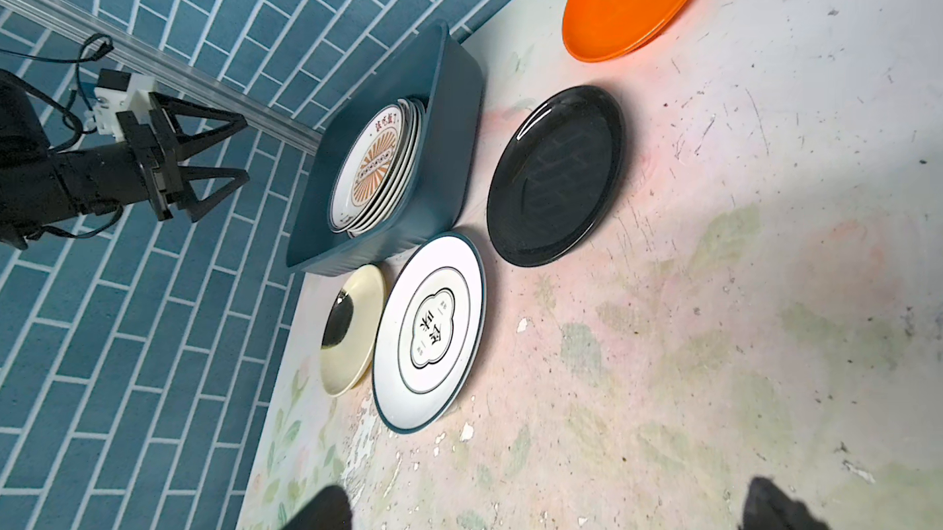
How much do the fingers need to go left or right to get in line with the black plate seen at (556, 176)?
right 21 mm
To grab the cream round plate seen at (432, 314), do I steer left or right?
left
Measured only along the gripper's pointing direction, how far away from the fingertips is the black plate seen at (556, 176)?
304 mm
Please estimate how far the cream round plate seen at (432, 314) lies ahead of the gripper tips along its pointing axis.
313 mm
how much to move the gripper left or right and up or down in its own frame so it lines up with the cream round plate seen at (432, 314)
left 101 mm; down 170 mm
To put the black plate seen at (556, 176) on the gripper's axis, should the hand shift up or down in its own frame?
down
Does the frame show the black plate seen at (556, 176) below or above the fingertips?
above
